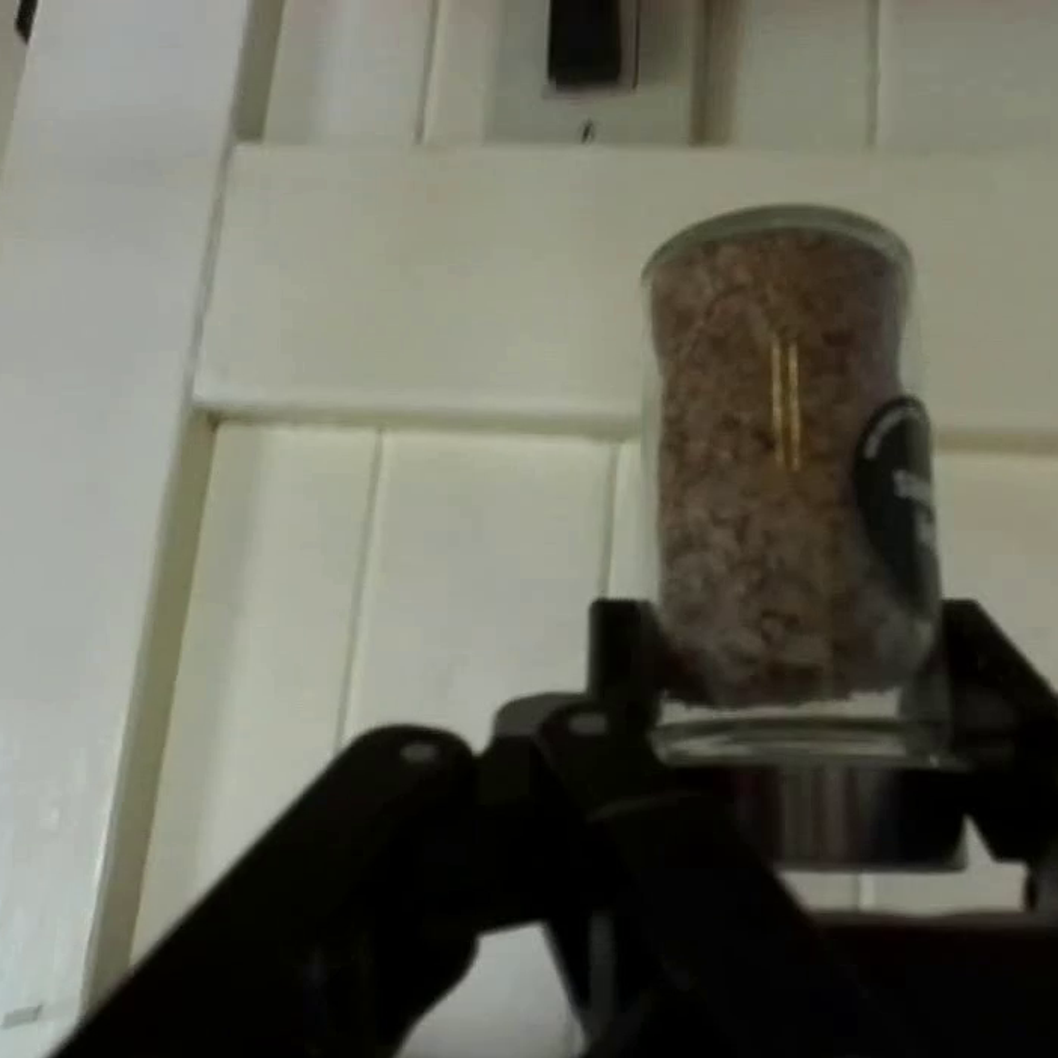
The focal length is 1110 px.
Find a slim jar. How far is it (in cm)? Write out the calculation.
Pixel: (785, 424)
Edge pixels: (768, 206), (805, 754)
Span in the image = √((805 − 768)² + (754 − 206)²) = 549 px
Actual span ≈ 7.9 cm
Depth = focal length × actual span / span in the image = 1110 × 7.9 / 549 = 16.0 cm
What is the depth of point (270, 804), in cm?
36.6
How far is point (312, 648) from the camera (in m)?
0.380
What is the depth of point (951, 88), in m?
0.401
